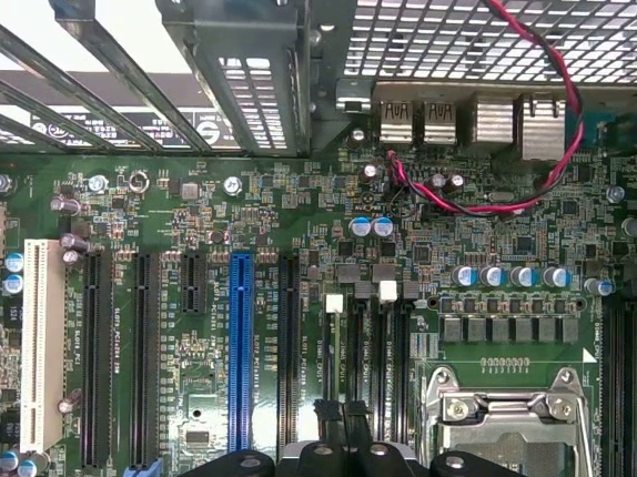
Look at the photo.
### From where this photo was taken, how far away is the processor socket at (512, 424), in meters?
0.184 m

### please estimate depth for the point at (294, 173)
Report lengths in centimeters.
19.5 cm

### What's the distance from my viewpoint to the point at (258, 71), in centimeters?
10.6 cm

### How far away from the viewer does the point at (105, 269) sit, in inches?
7.4 in

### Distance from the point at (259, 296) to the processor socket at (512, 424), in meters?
0.123 m

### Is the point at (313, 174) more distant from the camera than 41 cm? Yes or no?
no

